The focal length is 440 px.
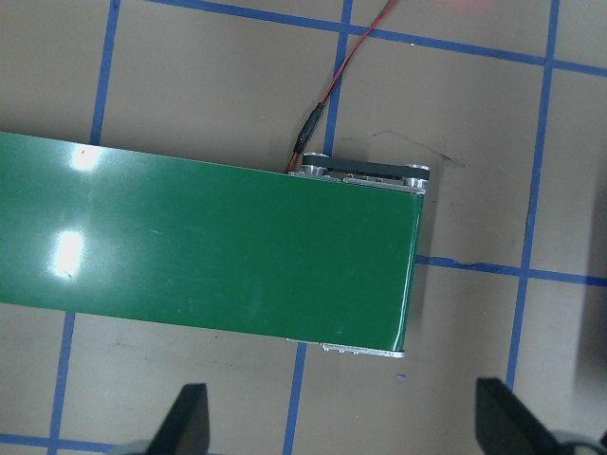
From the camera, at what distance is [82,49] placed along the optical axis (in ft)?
1.488

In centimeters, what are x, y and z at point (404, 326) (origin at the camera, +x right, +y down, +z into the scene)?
(9.2, 9.5, 41.8)

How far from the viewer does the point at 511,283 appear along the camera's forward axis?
0.493 meters

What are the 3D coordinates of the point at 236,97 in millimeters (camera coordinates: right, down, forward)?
(-75, -138, 466)

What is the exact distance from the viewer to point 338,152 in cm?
47.5

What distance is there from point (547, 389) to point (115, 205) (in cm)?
50.3

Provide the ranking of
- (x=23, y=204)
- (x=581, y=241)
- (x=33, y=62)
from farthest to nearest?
(x=581, y=241)
(x=33, y=62)
(x=23, y=204)

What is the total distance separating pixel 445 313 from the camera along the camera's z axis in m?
0.487

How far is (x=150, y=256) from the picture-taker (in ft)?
1.319

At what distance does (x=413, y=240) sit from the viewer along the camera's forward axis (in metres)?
0.417

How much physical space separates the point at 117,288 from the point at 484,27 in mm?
472

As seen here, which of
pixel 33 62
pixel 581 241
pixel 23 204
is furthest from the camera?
pixel 581 241

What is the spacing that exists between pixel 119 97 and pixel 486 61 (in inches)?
15.69

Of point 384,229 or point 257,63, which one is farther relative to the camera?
point 257,63

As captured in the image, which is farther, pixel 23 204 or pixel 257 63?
pixel 257 63

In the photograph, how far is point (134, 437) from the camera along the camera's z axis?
462mm

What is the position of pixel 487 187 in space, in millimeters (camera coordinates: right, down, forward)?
(200, -44, 489)

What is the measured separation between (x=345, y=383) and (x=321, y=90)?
0.320 m

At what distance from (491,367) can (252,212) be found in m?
0.321

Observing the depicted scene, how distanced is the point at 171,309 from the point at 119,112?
21.5 centimetres

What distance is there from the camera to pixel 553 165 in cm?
49.5

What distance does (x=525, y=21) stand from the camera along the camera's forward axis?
490 millimetres

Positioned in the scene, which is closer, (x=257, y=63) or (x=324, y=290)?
(x=324, y=290)
